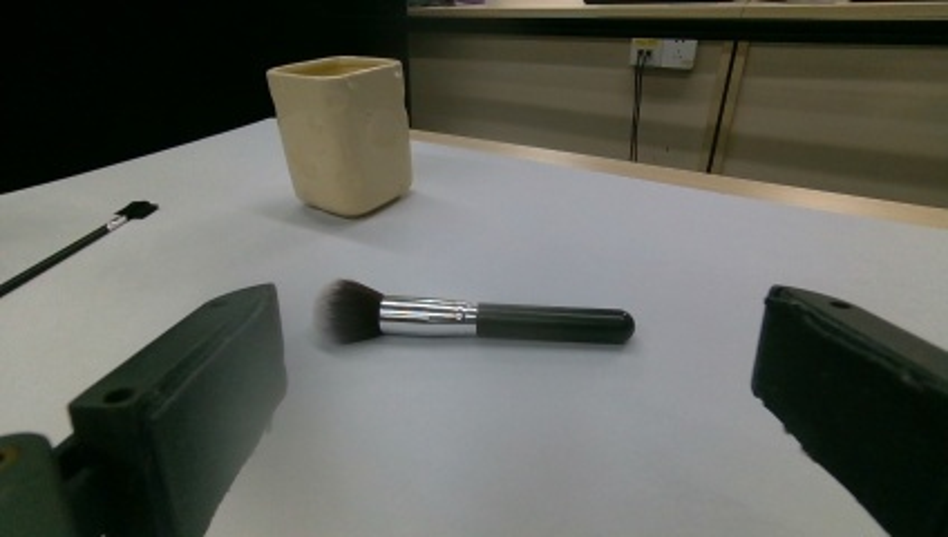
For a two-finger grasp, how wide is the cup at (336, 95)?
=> I'd estimate 9.9 centimetres.
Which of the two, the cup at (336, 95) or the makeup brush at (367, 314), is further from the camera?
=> The cup is the farther one.
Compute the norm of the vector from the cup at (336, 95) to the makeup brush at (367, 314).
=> Somewhere around 17.0 centimetres.
